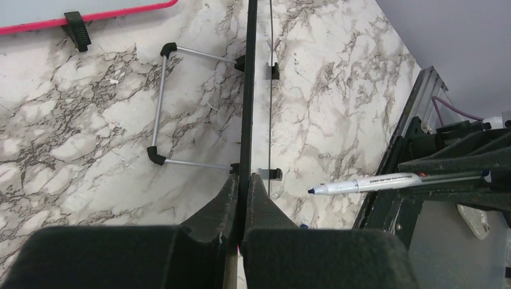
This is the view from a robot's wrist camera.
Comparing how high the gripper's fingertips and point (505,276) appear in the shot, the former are higher.
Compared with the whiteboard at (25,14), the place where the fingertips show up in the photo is lower.
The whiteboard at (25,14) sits 10.2 in from the gripper's fingertips.
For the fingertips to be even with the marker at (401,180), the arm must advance 0.5 in.
